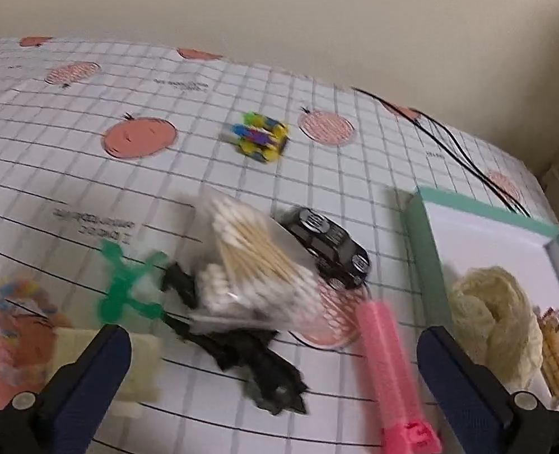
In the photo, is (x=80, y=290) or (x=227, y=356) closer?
(x=227, y=356)

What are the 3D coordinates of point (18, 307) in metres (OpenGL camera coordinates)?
(-0.164, -0.050, -0.167)

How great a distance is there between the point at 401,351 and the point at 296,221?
0.354 feet

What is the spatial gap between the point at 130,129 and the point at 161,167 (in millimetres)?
64

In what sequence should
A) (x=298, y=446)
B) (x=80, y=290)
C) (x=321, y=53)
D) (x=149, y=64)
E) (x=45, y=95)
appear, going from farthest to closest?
(x=321, y=53), (x=149, y=64), (x=45, y=95), (x=80, y=290), (x=298, y=446)

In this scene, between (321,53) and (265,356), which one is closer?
(265,356)

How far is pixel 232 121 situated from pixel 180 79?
103 millimetres

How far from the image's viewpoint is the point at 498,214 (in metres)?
0.30

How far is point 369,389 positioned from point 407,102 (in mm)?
442

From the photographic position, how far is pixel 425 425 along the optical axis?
0.16 metres

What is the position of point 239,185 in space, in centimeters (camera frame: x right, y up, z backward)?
(-3.2, 3.4, -27.8)

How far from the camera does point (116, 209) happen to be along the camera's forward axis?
23.3 cm

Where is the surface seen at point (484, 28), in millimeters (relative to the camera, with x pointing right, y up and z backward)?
(299, 288, -373)

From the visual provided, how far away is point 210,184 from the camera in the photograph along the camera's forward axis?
10.68 inches

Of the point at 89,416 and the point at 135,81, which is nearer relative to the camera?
the point at 89,416

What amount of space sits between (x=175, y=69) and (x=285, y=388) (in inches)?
15.02

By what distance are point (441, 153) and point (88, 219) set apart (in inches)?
15.76

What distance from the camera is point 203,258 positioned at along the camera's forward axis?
184mm

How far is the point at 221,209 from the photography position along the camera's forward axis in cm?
19.1

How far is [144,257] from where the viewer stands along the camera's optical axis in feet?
0.70

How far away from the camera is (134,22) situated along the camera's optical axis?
16.83 inches

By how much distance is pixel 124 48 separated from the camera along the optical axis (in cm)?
39.8

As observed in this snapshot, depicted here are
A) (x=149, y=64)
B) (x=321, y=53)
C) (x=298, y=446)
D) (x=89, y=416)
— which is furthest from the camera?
(x=321, y=53)
